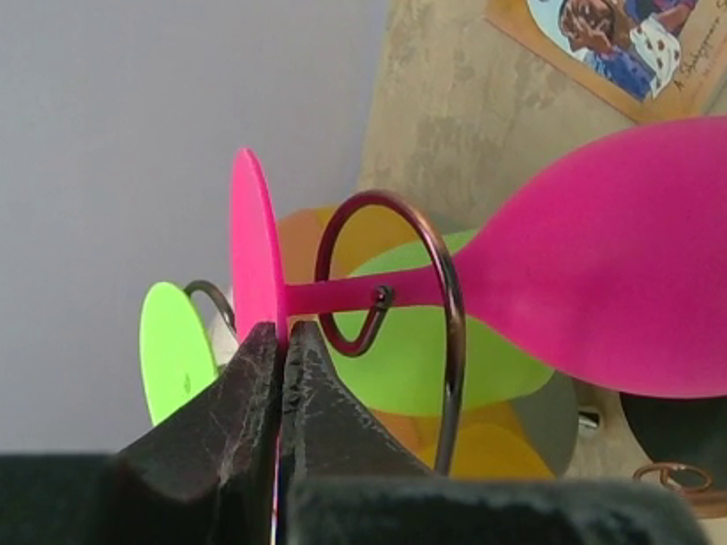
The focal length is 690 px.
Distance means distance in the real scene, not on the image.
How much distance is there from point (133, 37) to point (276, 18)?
0.131 metres

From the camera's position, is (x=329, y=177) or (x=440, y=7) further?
(x=329, y=177)

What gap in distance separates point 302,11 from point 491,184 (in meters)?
0.234

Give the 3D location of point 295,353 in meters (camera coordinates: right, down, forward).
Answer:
(-0.012, 0.014, 0.122)

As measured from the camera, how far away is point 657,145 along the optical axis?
0.172m

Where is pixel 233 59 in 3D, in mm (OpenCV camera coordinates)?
(-115, -189, 591)

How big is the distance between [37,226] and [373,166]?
317mm

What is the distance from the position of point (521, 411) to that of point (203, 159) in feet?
1.161

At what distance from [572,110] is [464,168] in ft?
0.381

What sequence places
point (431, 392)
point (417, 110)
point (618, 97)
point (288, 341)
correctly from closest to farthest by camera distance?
1. point (288, 341)
2. point (431, 392)
3. point (618, 97)
4. point (417, 110)

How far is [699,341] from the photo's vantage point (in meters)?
0.163

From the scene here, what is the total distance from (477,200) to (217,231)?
247 mm

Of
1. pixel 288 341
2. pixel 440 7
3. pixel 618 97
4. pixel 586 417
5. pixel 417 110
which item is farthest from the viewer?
pixel 417 110

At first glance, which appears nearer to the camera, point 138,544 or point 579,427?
point 138,544

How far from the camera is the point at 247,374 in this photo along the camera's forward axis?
0.108 m

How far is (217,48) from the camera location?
579 millimetres

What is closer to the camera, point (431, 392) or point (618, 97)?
point (431, 392)

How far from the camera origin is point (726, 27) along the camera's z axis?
0.394m

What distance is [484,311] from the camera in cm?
16.6

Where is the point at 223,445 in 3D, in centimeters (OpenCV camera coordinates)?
(-1.7, 2.0, 8.2)

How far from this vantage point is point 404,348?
0.926ft

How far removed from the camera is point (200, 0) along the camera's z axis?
1.816 ft

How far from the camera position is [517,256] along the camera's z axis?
0.161 metres
